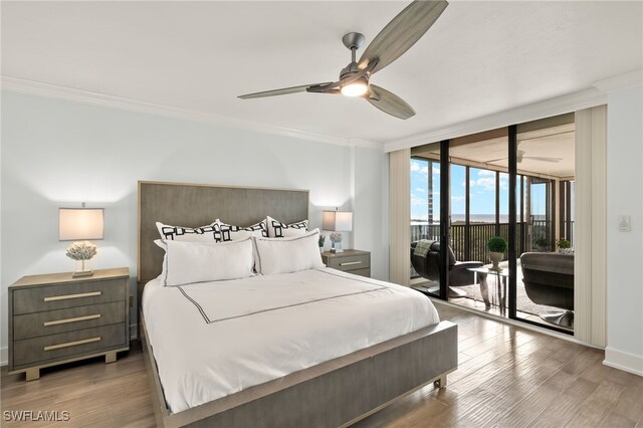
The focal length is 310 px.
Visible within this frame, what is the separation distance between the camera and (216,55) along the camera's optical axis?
2.34 meters

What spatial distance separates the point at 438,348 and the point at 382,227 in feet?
10.1

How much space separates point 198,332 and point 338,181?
354 centimetres

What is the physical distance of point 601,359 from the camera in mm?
2826

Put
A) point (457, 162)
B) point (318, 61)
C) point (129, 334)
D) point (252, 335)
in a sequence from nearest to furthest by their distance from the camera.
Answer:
1. point (252, 335)
2. point (318, 61)
3. point (129, 334)
4. point (457, 162)

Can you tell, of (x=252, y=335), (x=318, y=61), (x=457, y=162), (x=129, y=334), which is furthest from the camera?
(x=457, y=162)

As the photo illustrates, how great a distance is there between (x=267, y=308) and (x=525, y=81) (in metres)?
2.86

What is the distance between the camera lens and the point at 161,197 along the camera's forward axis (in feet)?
11.1

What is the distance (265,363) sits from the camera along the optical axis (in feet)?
5.35

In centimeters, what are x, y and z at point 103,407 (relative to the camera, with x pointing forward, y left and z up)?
(214, 148, -132)

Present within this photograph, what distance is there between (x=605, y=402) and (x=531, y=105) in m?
2.74

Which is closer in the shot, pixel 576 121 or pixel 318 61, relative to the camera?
pixel 318 61

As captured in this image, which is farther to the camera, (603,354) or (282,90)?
(603,354)

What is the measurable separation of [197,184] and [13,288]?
5.83 feet

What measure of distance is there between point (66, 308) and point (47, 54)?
1.98 meters

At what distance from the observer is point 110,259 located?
10.5 ft

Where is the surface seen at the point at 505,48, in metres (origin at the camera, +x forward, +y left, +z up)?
(2.21, -1.29, 1.16)

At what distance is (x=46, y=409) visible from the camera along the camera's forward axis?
2.12 m

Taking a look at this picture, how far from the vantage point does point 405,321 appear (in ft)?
7.36

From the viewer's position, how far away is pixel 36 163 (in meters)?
2.87

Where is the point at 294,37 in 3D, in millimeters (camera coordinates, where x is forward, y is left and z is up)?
(2082, 176, 1167)

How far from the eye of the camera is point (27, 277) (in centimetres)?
270
